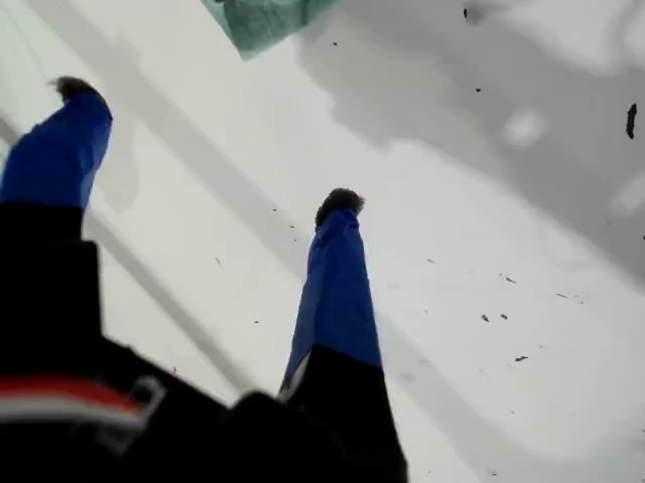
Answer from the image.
Query: From where the camera sits, does pixel (319, 65) lie nearer than pixel (279, 217)? (yes/no)
Result: yes
Query: Looking at this photo, what's the depth of pixel (483, 308)? [cm] Round it.
Result: 23 centimeters
Query: What's the depth of pixel (325, 67) in this frame? [cm] Round it.
Result: 21 centimeters
